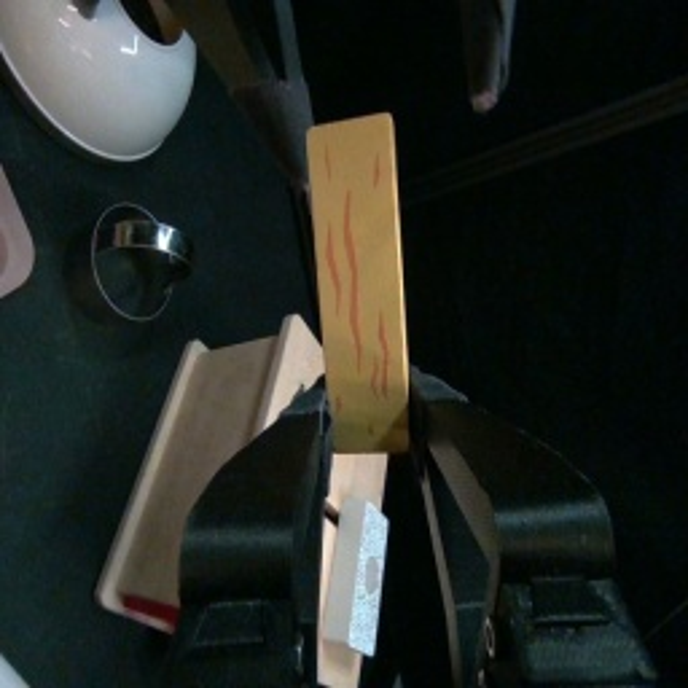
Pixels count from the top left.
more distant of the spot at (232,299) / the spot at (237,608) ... The spot at (232,299).
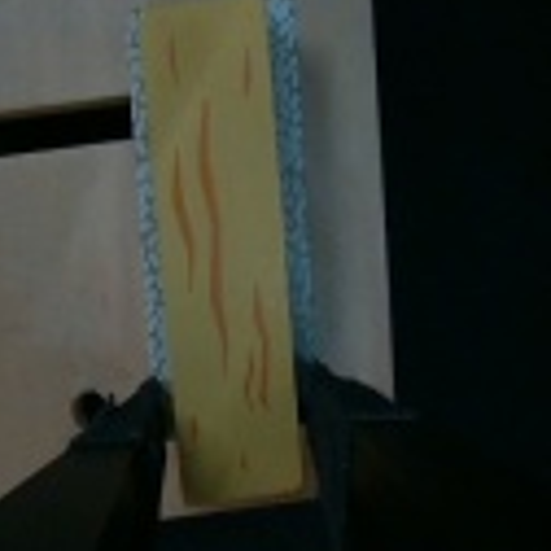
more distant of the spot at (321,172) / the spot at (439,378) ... The spot at (439,378).
